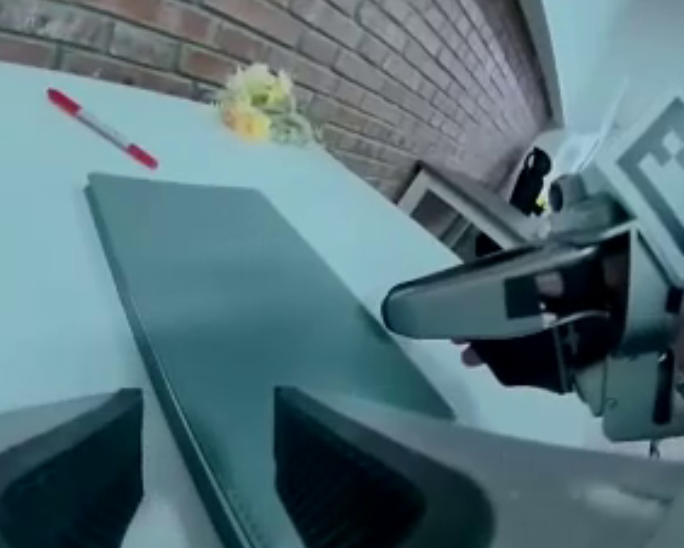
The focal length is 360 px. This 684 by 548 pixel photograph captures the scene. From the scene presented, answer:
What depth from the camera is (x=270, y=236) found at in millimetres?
252

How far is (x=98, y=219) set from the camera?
167 mm

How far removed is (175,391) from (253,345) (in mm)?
47

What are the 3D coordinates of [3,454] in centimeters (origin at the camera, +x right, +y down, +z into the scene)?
(-6.5, 4.2, 5.3)

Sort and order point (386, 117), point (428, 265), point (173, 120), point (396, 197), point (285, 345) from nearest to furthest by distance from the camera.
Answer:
point (285, 345) < point (173, 120) < point (428, 265) < point (386, 117) < point (396, 197)

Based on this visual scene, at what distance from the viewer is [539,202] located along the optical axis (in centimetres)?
258.7

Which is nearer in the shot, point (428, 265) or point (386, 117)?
point (428, 265)

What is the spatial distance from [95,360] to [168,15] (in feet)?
1.787

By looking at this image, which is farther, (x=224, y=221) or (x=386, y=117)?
(x=386, y=117)

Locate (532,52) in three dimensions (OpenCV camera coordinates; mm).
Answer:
(959, -976, 1562)

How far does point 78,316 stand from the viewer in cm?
12.9

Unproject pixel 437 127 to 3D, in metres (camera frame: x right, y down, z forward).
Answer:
(0.378, -0.530, 1.349)

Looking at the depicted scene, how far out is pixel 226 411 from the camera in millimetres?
135

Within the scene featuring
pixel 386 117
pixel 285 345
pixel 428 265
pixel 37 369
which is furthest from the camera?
pixel 386 117

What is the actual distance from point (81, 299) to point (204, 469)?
0.296 ft

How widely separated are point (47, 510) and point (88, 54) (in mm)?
565

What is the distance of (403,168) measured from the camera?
137.3 centimetres

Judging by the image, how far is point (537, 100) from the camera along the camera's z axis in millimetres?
2096

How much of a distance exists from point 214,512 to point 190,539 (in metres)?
0.012

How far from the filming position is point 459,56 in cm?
112.7

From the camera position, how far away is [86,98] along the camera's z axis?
279mm

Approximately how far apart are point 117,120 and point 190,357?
27.3 centimetres

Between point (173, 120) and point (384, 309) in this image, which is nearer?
point (384, 309)
